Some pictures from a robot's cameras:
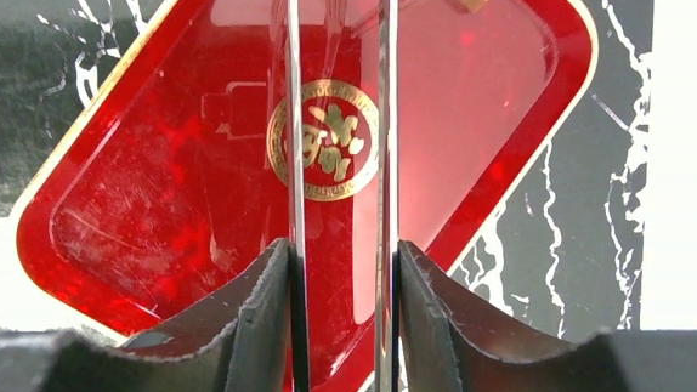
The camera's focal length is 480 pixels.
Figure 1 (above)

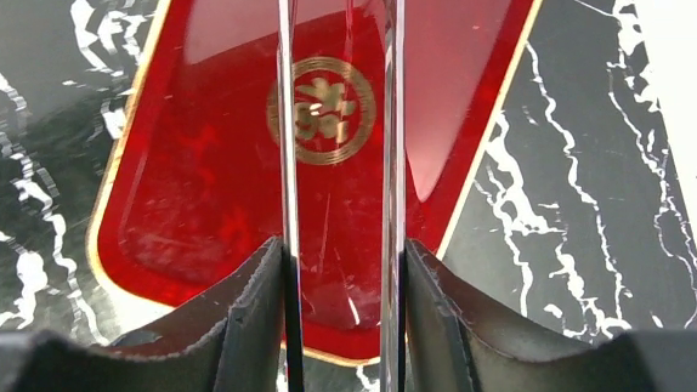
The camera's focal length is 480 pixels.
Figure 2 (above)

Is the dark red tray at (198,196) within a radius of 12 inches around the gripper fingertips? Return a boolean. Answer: true
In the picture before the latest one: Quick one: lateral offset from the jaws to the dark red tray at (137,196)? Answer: 3.5 inches to the left
